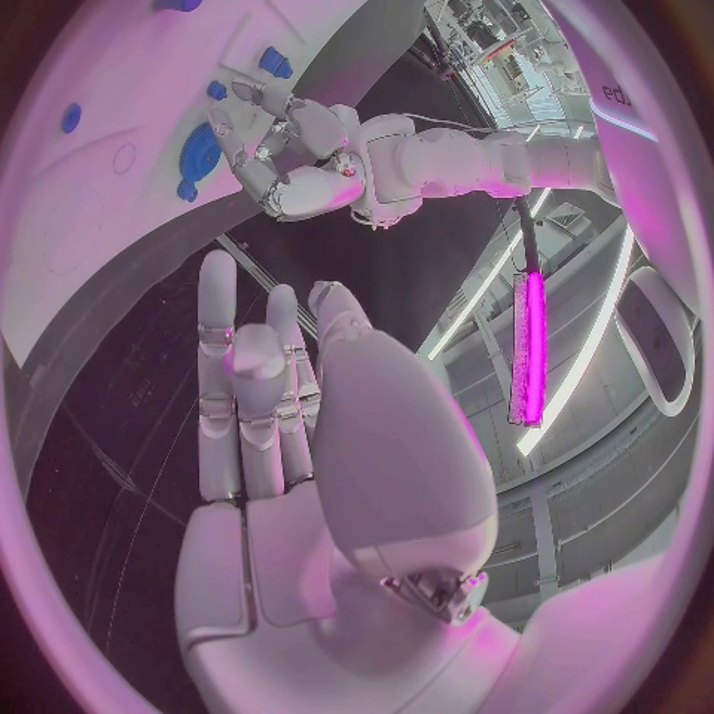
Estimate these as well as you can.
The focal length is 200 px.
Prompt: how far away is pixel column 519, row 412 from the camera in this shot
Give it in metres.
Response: 0.42 m.

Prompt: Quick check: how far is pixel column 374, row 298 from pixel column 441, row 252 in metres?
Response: 0.53 m.

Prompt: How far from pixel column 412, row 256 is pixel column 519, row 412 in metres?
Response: 1.01 m.

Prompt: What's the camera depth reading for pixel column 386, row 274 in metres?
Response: 1.24 m.

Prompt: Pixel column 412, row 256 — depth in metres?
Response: 1.20 m.

